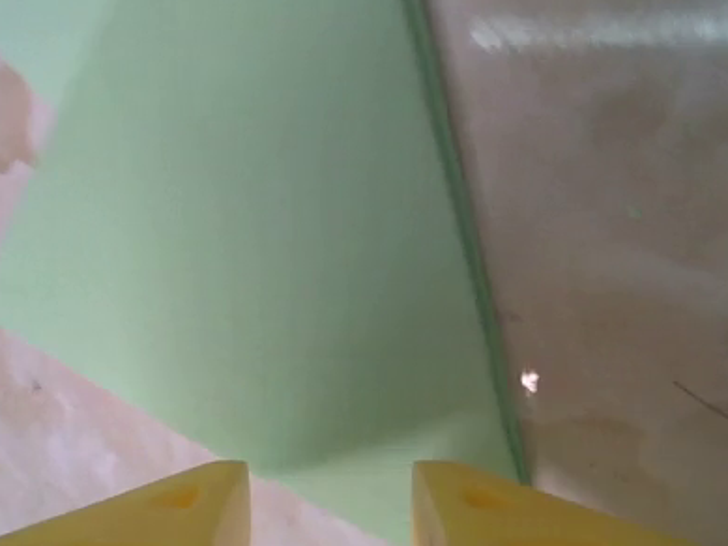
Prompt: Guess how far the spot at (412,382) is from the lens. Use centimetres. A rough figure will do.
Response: Depth: 11 cm.

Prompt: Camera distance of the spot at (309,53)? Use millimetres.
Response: Roughly 104 mm.

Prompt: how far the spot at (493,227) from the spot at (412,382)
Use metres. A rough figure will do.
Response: It comes to 0.03 m.

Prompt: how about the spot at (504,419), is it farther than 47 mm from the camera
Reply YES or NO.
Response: YES

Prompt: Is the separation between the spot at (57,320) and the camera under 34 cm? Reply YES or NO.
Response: YES

